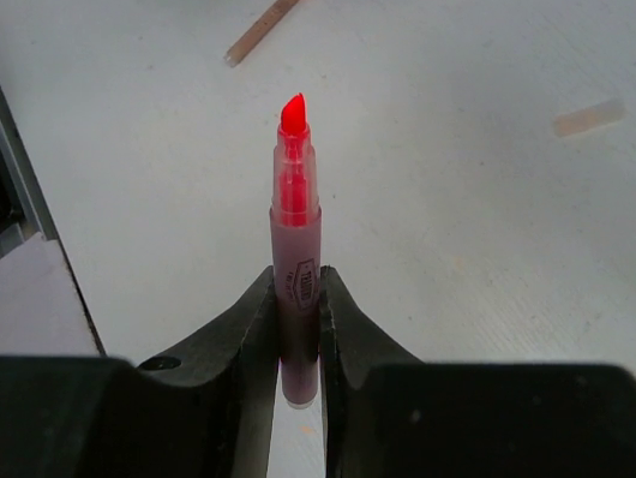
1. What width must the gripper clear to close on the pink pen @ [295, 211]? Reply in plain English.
Approximately 1.1 cm.
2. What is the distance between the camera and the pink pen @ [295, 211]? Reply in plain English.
The depth is 9.7 cm.
